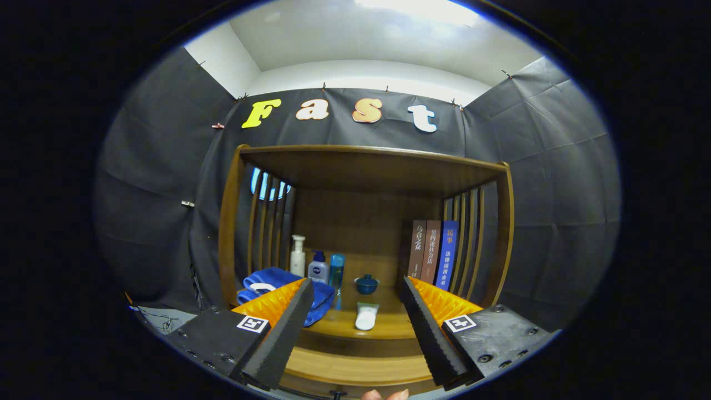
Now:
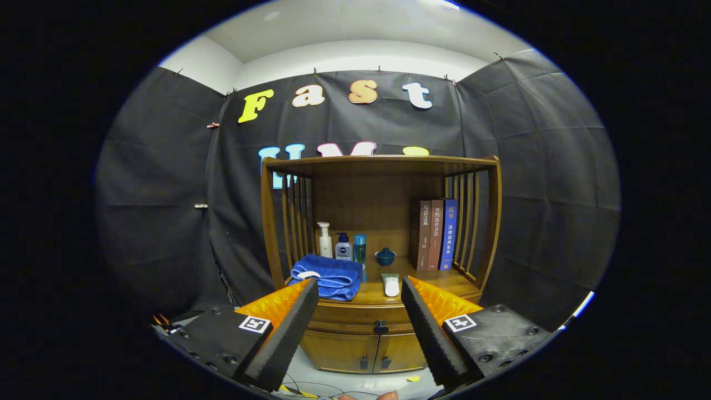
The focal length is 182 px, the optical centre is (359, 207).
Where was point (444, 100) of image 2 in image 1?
[449, 125]
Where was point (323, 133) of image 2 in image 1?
hidden
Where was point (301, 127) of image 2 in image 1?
[300, 140]
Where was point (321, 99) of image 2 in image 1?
[325, 114]
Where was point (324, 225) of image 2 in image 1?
[299, 239]
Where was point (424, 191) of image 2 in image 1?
[420, 215]
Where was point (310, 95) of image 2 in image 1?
[315, 109]
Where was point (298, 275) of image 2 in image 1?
[250, 285]
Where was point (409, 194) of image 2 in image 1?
[402, 217]
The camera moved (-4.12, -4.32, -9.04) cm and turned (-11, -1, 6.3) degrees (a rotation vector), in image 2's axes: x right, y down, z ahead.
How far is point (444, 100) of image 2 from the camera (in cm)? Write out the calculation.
Same point in image 1: (449, 125)
Lens distortion: too large to triangulate
Estimated depth ≈ 100.8 cm
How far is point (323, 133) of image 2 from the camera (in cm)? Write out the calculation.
Same point in image 1: hidden, so can't triangulate
Estimated depth ≈ 101.7 cm
